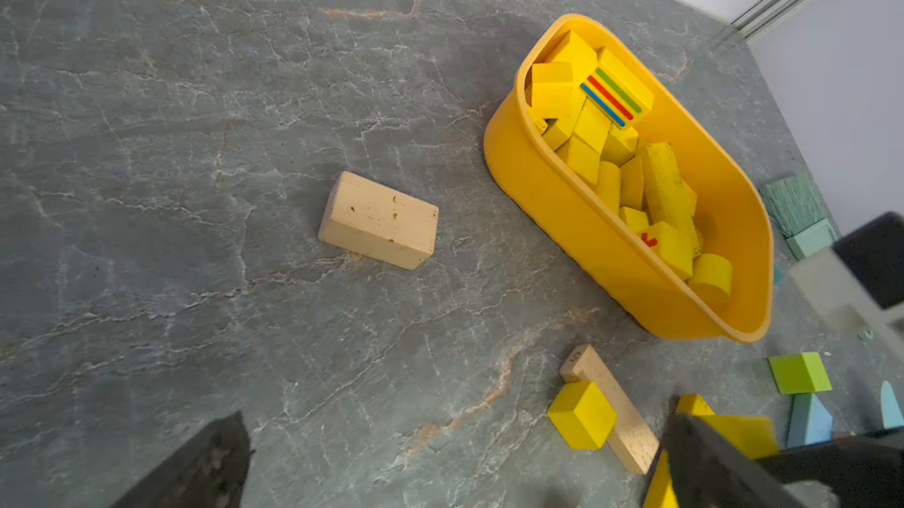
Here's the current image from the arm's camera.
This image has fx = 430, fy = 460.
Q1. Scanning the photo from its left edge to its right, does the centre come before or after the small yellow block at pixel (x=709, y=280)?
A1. Before.

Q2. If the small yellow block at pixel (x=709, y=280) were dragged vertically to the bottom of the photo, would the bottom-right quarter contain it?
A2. Yes.

